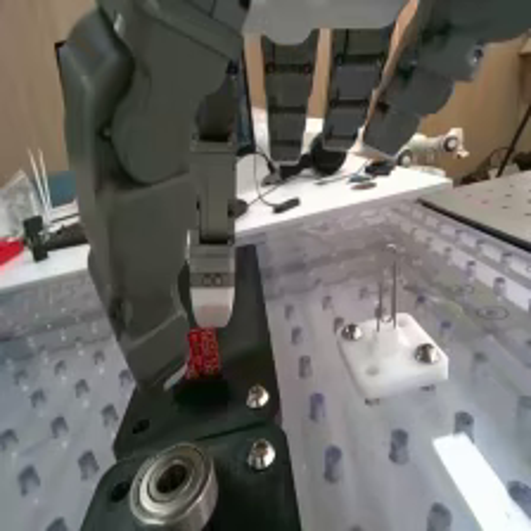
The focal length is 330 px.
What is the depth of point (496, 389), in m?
0.130
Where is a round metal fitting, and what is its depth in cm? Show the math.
Position in the image: (188, 494)
Opposite edges: (131, 487), (216, 487)
Size in pixels = 216 − 131 = 85 px
Physical size ≈ 2.4 cm
Depth = focal length × physical size / size in pixels = 330 × 2.4 / 85 = 9.3 cm
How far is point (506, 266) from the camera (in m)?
0.208
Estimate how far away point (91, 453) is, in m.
0.140
